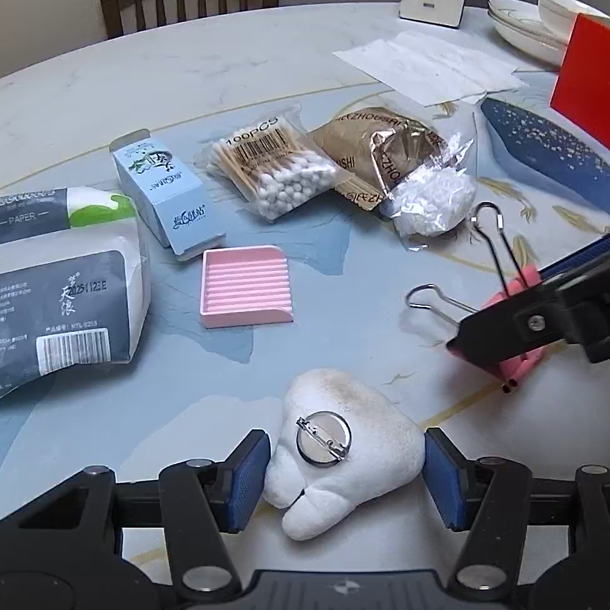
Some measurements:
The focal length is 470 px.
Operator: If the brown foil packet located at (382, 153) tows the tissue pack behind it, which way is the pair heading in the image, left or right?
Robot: Right.
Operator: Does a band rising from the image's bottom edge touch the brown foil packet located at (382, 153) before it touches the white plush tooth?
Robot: No.
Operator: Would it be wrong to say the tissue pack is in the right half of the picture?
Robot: Yes.
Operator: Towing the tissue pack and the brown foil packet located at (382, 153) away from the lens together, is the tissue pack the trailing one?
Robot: Yes.
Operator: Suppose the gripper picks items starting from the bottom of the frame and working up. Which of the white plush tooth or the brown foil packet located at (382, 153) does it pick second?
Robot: The brown foil packet.
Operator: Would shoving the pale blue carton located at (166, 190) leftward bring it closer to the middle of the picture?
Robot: No.
